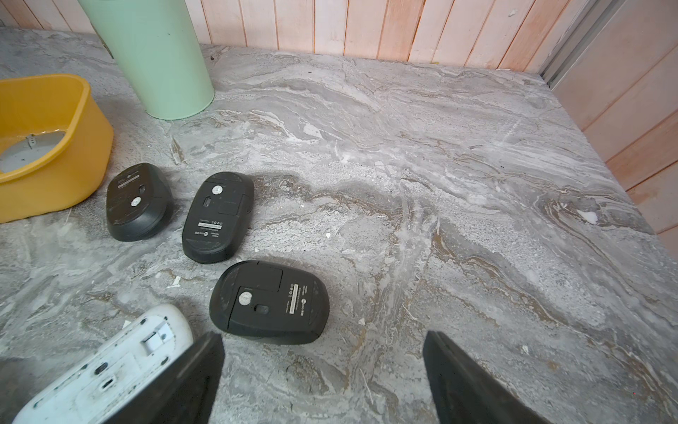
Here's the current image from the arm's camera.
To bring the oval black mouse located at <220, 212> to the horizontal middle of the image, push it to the right.
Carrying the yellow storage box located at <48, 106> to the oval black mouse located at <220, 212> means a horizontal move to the right in the frame.
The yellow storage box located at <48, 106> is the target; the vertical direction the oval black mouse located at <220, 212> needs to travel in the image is up.
